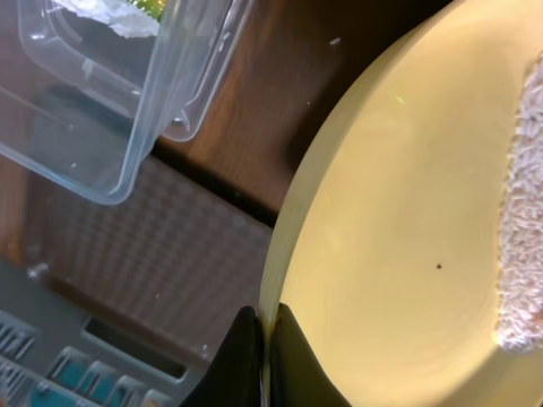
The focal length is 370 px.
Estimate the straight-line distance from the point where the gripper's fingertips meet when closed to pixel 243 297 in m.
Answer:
0.296

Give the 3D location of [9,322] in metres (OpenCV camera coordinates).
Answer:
(-0.321, 0.146, 0.434)

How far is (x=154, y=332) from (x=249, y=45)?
404 millimetres

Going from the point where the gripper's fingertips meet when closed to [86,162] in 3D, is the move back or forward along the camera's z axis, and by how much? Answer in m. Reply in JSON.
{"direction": "forward", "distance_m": 0.105}

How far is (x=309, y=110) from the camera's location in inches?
9.45

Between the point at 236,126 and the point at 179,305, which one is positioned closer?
the point at 236,126

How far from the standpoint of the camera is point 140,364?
478mm

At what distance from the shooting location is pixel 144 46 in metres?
0.235

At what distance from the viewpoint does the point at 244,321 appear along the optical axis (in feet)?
0.276

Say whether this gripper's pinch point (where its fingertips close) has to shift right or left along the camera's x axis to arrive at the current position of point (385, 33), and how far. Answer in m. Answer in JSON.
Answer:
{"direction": "right", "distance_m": 0.066}

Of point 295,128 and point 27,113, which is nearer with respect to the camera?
point 27,113

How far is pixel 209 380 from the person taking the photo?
0.062 meters

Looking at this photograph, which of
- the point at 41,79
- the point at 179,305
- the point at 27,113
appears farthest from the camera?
the point at 179,305

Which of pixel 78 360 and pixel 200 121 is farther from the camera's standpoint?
pixel 78 360

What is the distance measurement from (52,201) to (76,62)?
0.564ft

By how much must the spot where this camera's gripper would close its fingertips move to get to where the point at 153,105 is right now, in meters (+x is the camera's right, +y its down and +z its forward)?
(-0.047, -0.076, 0.059)

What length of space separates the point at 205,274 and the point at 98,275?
151 millimetres

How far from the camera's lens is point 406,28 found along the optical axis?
0.198 m

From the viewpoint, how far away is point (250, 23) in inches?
8.46

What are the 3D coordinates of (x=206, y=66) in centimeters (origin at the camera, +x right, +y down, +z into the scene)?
(-4.2, -8.8, 23.3)

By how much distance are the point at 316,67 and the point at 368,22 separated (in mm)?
37

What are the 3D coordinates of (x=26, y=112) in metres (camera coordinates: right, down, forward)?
(-0.140, -0.052, 0.203)

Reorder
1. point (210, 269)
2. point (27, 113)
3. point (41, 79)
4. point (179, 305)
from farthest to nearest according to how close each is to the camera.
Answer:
point (179, 305) > point (210, 269) > point (41, 79) > point (27, 113)

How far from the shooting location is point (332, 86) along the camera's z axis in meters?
0.227

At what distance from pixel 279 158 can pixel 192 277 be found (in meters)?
0.183

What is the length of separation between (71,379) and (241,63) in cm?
42.8

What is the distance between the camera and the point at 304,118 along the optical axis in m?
0.244
